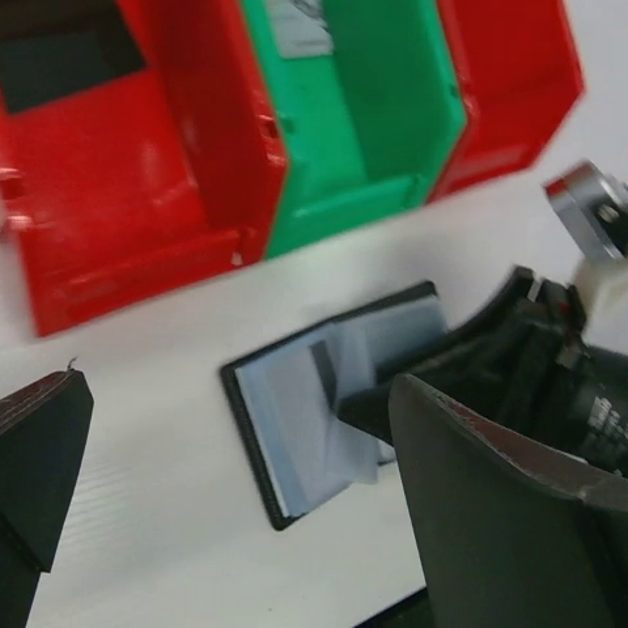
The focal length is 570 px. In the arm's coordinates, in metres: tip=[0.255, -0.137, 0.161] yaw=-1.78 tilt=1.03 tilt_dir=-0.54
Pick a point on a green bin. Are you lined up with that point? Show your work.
Green bin: at (364, 88)
Spot straight below the gripper: (101, 368)
Error right in the image ≈ 0.153 m
Error up in the image ≈ 0.173 m
Image right, in the arm's axes = (cos(yaw), sin(yaw)) = (cos(-1.78), sin(-1.78)) = (-0.208, -0.978)
Image up, in the arm's axes = (-sin(yaw), cos(yaw)) = (0.978, -0.208)
Move = error right * image right + error up * image up = 0.153 * (-0.208, -0.978) + 0.173 * (0.978, -0.208) = (0.137, -0.186) m
New position = tip + move = (0.255, -0.137) + (0.137, -0.186) = (0.392, -0.323) m
Length of the move = sqrt(0.137^2 + (-0.186)^2) = 0.231 m
Lined up (within 0.02 m)? 0.231 >= 0.02, so no
